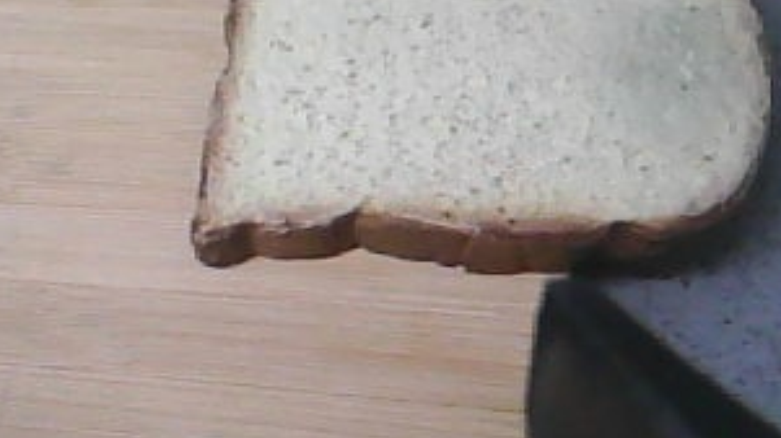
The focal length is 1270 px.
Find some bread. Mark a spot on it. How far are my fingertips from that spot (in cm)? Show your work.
Where the fingertips would meet: pixel (248, 395), depth ≈ 11.7 cm
Bread: pixel (525, 86), depth ≈ 32.5 cm
Ahead = object depth - fingertip depth = 32.5 - 11.7 = 20.8 cm
Right of the fingertips ≈ 7.6 cm
Down from the fingertips ≈ -2.1 cm
Straight-line distance = sqrt(ahead^2 + right^2 + down^2) = sqrt(20.8^2 + 7.6^2 + (-2.1)^2) = 22.2 cm
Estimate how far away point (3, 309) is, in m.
0.329
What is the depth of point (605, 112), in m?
0.317
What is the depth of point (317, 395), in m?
0.303
